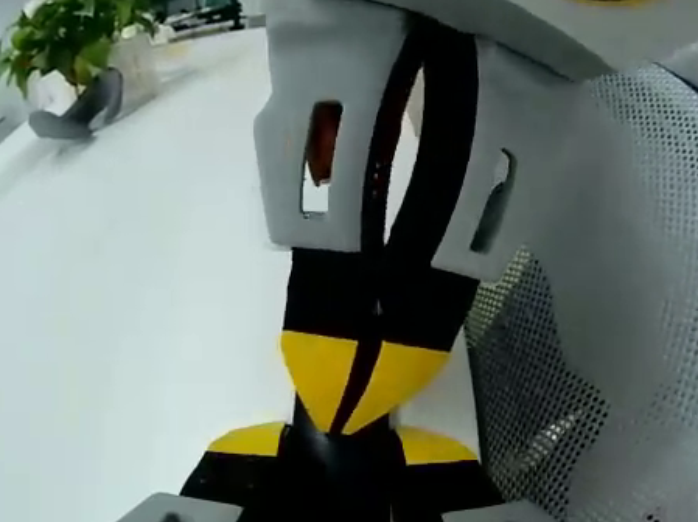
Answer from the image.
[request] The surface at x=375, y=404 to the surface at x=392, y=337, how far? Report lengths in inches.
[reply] 1.0 inches
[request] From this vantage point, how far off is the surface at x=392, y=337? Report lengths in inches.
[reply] 3.1 inches
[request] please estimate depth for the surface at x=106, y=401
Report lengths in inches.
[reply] 4.8 inches
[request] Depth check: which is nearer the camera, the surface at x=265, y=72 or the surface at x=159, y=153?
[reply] the surface at x=159, y=153
